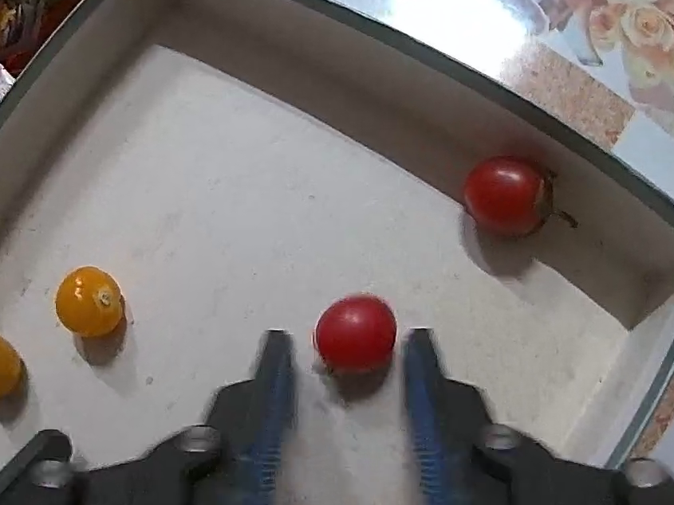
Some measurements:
Operator: If a pointer landed on the orange at (88, 299) when it was meant for the red cherry tomato at (355, 334), which direction would correct it, right or left?
Robot: Right
Operator: Which way, rightward or leftward in the camera's view, must the orange at (88, 299) be slid to knock into the red cherry tomato at (355, 334)?
Robot: Rightward
